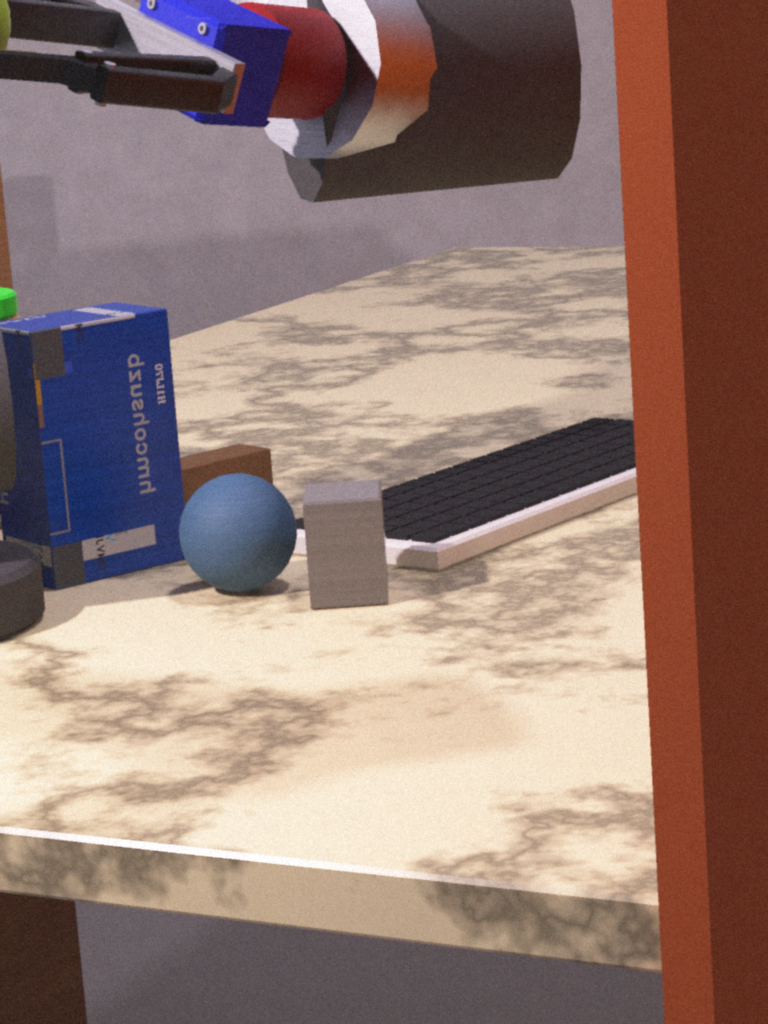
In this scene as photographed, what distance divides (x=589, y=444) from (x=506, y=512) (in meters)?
0.19

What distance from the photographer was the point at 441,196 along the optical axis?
5095 mm

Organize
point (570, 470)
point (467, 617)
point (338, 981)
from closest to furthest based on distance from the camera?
point (467, 617), point (570, 470), point (338, 981)

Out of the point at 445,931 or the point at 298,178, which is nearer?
the point at 445,931

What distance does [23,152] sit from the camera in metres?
4.96

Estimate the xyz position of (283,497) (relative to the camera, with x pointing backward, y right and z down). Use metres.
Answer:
(-1.514, -0.057, -0.008)

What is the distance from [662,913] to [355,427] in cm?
101.9

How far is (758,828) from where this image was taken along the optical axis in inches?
40.80

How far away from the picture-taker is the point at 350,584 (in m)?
1.47

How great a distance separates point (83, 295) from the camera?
5.03 meters

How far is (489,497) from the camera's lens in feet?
5.38

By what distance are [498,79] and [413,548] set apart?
416 mm

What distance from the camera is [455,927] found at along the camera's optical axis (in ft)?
3.46

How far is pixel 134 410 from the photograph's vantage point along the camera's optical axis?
157.4 cm

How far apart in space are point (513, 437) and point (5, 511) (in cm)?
45.4

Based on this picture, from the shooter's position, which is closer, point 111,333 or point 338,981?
point 111,333

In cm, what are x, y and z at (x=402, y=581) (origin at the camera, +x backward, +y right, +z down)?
(-152.1, 1.0, 3.9)
